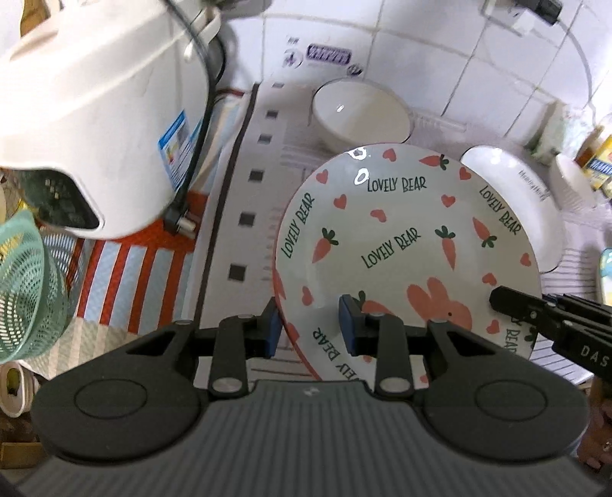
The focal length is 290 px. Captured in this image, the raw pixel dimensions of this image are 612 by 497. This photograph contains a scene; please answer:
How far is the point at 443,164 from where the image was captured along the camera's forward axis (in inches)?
8.18

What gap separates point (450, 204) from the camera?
212 millimetres

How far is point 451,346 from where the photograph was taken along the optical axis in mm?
75

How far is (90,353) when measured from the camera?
0.19m

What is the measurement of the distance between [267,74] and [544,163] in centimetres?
55.7

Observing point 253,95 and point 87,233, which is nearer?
point 87,233

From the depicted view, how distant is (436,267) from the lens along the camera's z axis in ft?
0.65

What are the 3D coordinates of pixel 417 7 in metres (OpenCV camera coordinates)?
(0.150, -0.320, 0.274)

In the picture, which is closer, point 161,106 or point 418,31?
point 161,106

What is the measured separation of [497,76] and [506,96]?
0.05 m

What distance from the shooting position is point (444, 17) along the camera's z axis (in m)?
0.28

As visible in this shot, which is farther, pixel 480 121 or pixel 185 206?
pixel 480 121

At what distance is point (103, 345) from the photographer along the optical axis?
19.6 cm

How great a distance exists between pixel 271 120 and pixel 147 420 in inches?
14.34

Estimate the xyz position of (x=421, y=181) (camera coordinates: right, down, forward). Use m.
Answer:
(0.089, -0.045, 0.212)

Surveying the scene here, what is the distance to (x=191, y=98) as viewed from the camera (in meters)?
0.22

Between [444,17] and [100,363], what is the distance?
19.14 inches

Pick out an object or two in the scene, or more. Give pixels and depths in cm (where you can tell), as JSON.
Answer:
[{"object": "green mesh basket", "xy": [23, 291]}, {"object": "white rice cooker", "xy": [96, 126], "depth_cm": 13.8}, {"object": "white ribbed bowl", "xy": [362, 113], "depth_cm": 35.5}, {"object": "loose black plug", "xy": [180, 222], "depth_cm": 25.4}]
